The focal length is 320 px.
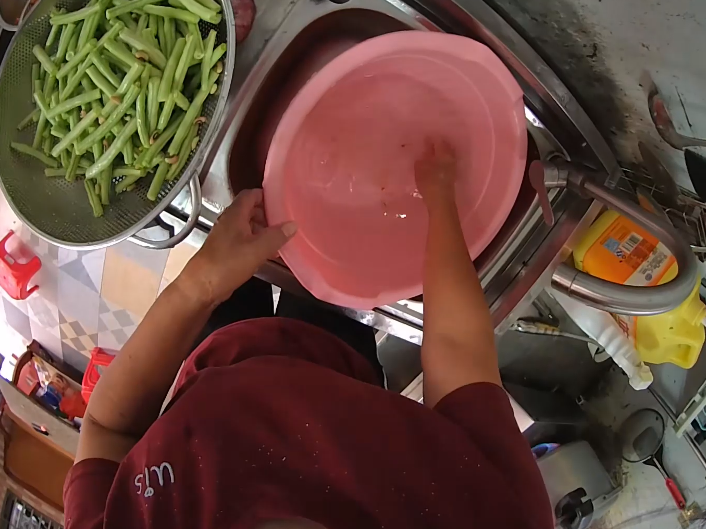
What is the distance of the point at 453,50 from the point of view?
29.2cm

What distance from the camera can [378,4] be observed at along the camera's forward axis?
28.9 cm

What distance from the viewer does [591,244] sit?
0.404 metres

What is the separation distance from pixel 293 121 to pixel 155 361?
26.5 cm

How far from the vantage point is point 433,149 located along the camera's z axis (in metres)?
0.480

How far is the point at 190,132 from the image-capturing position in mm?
247

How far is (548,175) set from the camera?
0.365m

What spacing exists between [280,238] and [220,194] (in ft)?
0.560

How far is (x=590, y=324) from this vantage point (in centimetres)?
37.6

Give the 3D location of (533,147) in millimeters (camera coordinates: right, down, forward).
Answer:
(282, -179, 423)

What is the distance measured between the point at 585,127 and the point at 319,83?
0.344 metres

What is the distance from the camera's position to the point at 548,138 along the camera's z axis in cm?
39.5

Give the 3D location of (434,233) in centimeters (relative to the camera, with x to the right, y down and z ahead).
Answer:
(11.0, -4.1, 42.4)

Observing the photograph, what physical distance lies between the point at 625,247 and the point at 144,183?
0.610m

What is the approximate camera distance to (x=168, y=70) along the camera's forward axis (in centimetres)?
19.2

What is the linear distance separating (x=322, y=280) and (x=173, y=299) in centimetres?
21.1

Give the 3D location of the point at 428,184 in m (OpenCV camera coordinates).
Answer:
(0.109, -0.114, 0.448)

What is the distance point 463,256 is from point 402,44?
27.0 cm

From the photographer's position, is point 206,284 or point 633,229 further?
point 633,229

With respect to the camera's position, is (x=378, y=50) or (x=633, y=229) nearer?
(x=378, y=50)

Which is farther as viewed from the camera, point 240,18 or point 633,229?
point 633,229
